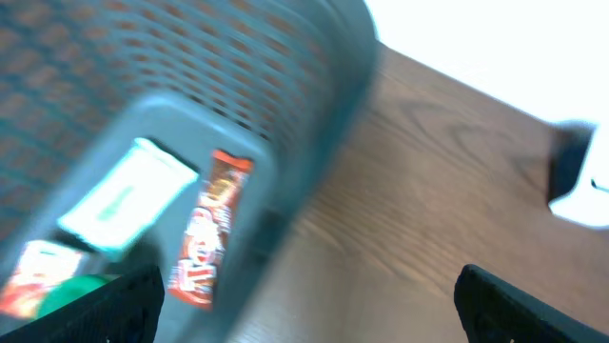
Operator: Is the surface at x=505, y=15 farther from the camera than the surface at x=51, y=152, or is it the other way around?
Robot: surface at x=505, y=15
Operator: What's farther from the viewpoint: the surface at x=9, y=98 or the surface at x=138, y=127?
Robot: surface at x=138, y=127
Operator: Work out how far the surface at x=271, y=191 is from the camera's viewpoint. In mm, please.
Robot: 388
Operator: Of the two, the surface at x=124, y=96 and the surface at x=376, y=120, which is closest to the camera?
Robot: surface at x=124, y=96
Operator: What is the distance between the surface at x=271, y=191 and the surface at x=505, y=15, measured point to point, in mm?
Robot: 386
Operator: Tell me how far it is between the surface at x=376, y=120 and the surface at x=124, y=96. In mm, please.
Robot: 358
